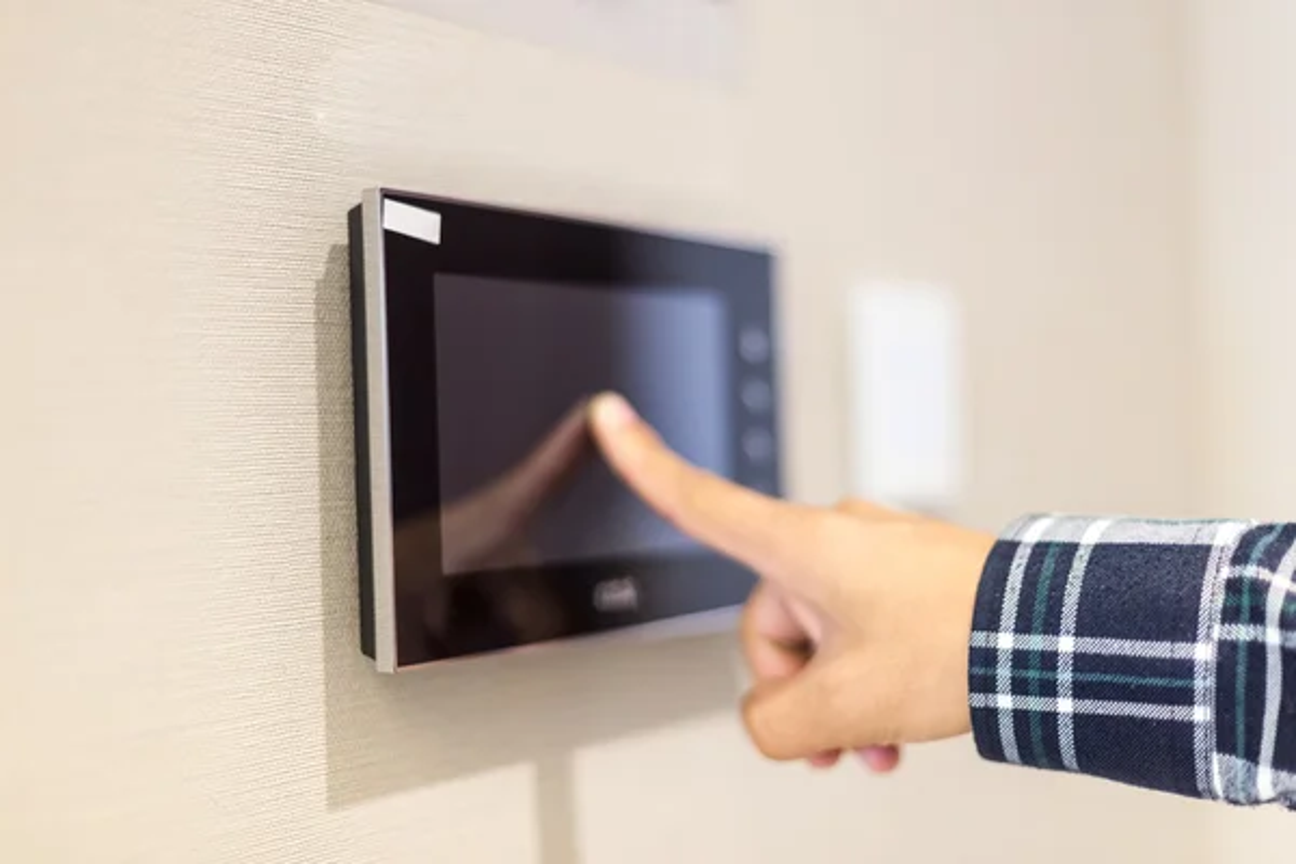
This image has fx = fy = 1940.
Depth reading at the silver metal frame @ 387,513 (inches)? Round it.

~28 inches.

From this vantage point, how far off is the wall switch plate (inches)? Round it.

~37 inches.

What's the distance from my viewpoint to the black screen @ 549,383 (inches)? Round it.

~30 inches.

